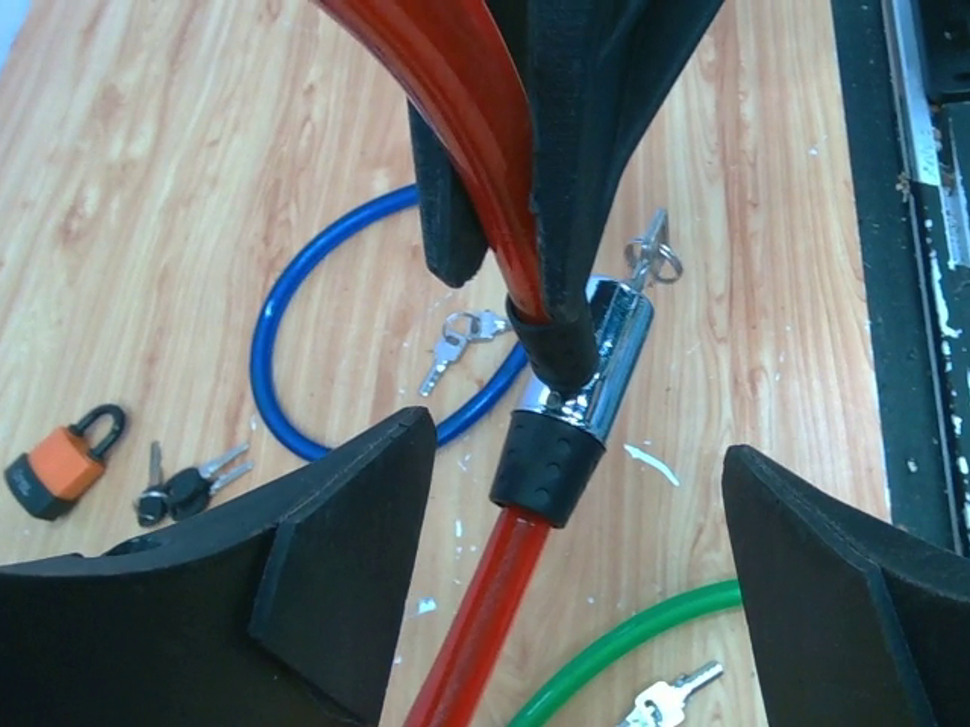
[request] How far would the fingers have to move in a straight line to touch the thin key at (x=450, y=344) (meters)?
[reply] 0.241 m.
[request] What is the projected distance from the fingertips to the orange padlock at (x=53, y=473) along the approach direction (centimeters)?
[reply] 11.6 cm.
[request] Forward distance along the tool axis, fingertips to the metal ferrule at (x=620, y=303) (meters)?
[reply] 0.030 m.
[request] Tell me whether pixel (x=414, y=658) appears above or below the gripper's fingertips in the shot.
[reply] Below.
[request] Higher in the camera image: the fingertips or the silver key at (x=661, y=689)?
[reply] The fingertips.
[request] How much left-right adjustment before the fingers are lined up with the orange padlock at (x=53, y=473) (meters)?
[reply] Left: 0.312 m.
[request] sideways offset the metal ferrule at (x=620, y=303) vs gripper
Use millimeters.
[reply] Right: 13 mm.
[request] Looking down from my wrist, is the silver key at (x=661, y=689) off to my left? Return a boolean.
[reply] False
